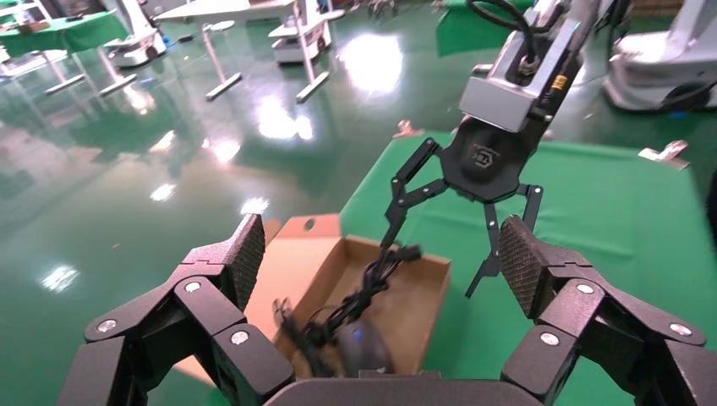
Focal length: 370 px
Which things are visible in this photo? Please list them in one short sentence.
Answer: The photo shows black robotic grippers, an open cardboard box holding a dark cable and a mouse, green-covered tables, and a shiny green floor.
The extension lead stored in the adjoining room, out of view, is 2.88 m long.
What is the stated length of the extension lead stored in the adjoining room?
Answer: 2.88 m.
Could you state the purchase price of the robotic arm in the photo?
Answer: The photo cannot tell its price.
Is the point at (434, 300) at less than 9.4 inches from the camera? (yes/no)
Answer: No
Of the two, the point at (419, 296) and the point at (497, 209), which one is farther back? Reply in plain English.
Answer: It would be the point at (497, 209).
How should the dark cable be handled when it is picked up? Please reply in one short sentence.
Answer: It should be grasped gently and lifted slowly, so that it neither snags nor pulls on anything around it.
